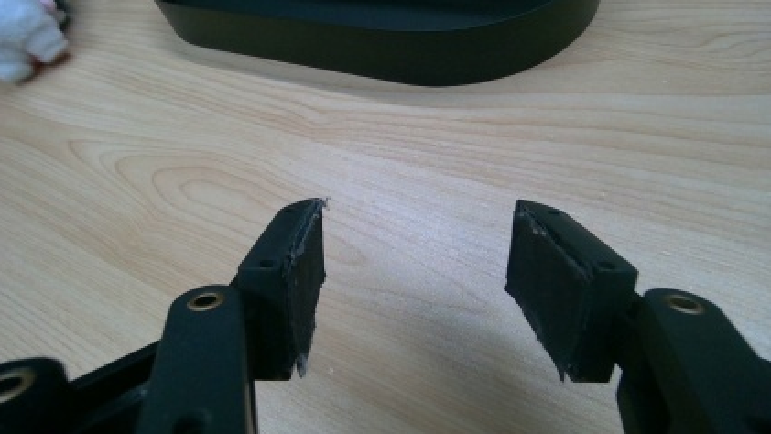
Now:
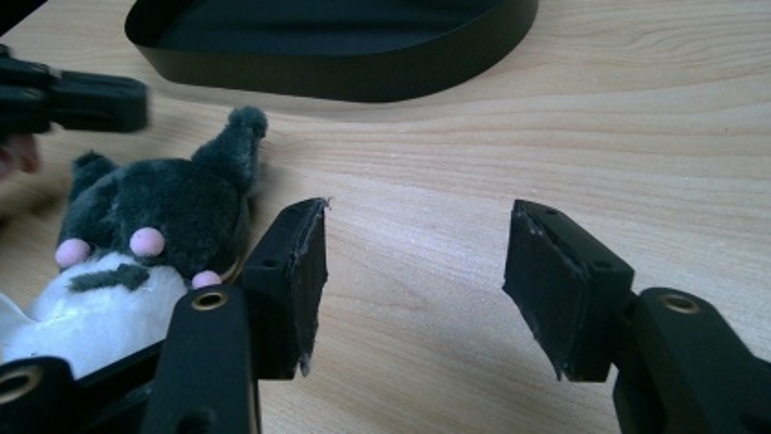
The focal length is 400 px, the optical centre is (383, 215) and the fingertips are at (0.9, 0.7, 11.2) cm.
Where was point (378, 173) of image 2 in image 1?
[428, 161]
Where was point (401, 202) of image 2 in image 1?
[456, 195]
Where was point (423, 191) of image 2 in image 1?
[480, 185]
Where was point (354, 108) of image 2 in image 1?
[399, 90]
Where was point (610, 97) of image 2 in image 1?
[682, 101]
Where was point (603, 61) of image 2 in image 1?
[673, 62]
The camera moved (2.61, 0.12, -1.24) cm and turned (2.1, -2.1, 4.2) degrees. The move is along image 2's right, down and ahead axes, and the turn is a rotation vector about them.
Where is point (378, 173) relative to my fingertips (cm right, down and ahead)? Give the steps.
In image 1: (428, 161)
Lens distortion: small
Corrected for the turn = (428, 161) rotated by (-2.1, 2.1, -4.2) degrees = (439, 172)
Parallax in x = 439 - 378 = 61 px
Pixels from centre = 439 - 383 = 56 px
Depth = (focal length × move right - pixels from centre × move ahead) / parallax = (400 × 2.61 - 56 × (-1.24)) / 61 = (1044 - (-69.44)) / 61 = 1113.44 / 61 = 18.3 cm
Right of the camera = (x - centre x) × depth / focal length = (378 - 383) × 18.3 / 400 = -0.2 cm
Down from the camera = (y - centre y) × depth / focal length = (173 - 215) × 18.3 / 400 = -1.9 cm
Offset = (right, down, depth) - fingertips = (-0.2, -1.9, 18.3) - (0.9, 0.7, 11.2) = (-1.1, -2.6, 7.1) cm
Between the fingers? no
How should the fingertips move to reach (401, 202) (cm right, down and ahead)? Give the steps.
In image 1: (456, 195)
Lens distortion: small
Corrected for the turn = (456, 195) rotated by (-2.1, 2.1, -4.2) degrees = (470, 204)
Parallax in x = 470 - 401 = 69 px
Pixels from centre = 470 - 383 = 87 px
Depth = (focal length × move right - pixels from centre × move ahead) / parallax = (400 × 2.61 - 87 × (-1.24)) / 69 = (1044 - (-107.88)) / 69 = 1151.88 / 69 = 16.7 cm
Right of the camera = (x - centre x) × depth / focal length = (401 - 383) × 16.7 / 400 = 0.8 cm
Down from the camera = (y - centre y) × depth / focal length = (202 - 215) × 16.7 / 400 = -0.5 cm
Offset = (right, down, depth) - fingertips = (0.8, -0.5, 16.7) - (0.9, 0.7, 11.2) = (-0.1, -1.2, 5.5) cm
Between the fingers? no
